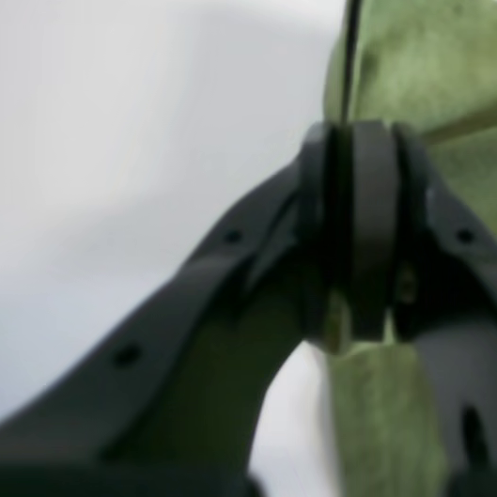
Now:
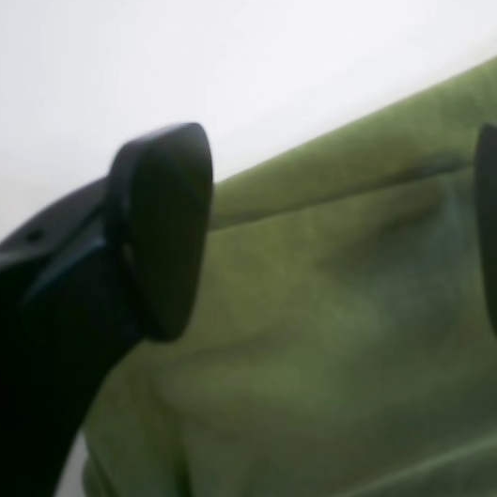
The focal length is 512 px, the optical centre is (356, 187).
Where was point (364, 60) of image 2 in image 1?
out of view
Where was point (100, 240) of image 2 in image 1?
on the gripper
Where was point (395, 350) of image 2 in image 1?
out of view
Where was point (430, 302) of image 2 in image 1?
out of view
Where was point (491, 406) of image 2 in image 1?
out of view
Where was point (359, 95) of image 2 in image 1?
out of view
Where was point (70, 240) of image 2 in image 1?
on the gripper
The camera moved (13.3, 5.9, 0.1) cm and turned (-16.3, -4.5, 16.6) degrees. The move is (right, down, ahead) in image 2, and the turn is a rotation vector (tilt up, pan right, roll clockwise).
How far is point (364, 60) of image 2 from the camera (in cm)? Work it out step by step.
In image 1: out of view, so can't triangulate
Depth ≈ 14.0 cm
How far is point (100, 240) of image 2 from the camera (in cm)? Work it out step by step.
In image 1: it moves with the camera, so can't triangulate
Depth ≈ 7.6 cm
